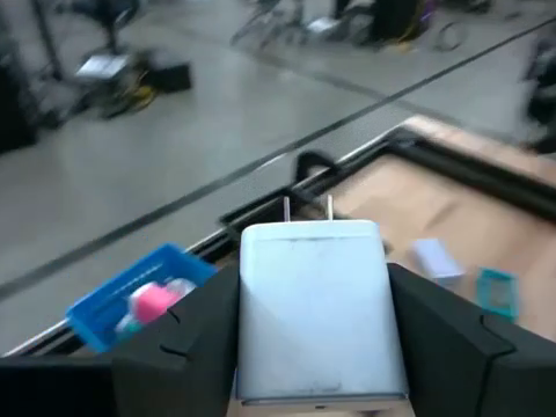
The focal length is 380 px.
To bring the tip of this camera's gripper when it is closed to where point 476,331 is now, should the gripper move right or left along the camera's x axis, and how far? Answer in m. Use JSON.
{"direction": "right", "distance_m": 0.024}

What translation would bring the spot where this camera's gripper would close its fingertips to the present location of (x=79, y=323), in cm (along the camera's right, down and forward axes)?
(-16.8, 7.1, 18.4)

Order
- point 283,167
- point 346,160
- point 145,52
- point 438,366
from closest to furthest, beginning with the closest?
1. point 438,366
2. point 346,160
3. point 283,167
4. point 145,52

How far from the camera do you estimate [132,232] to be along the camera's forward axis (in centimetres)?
167.8

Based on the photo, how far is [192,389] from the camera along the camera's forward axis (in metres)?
0.060

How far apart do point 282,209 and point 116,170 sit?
184.9 cm

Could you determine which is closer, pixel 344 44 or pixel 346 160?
pixel 346 160

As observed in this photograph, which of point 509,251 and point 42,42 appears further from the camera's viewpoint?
point 42,42

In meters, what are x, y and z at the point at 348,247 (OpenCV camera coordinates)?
(0.018, 0.010, 0.096)

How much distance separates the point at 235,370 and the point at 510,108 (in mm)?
3391

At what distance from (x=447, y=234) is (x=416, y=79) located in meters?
3.243

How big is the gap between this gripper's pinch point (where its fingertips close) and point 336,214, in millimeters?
396

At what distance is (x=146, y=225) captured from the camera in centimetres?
171.6

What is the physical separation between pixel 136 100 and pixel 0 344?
1.972 metres

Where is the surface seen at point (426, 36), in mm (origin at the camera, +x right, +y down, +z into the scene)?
(1678, -1938, 4204)

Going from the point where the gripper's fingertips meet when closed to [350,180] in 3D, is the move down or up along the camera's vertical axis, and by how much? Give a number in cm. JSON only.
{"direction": "up", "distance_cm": 6.3}

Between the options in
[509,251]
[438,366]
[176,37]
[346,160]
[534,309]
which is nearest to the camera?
[438,366]

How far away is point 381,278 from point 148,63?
3.162m

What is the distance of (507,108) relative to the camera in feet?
9.346

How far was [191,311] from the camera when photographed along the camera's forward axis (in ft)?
0.242

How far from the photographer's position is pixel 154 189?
1944mm

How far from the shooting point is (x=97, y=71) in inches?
106.65

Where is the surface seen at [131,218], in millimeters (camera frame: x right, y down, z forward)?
(-684, 47, 1753)

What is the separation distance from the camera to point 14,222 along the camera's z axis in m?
1.712

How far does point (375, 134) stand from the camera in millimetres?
2472

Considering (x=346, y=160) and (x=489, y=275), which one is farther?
(x=346, y=160)

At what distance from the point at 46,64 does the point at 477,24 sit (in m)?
4.563
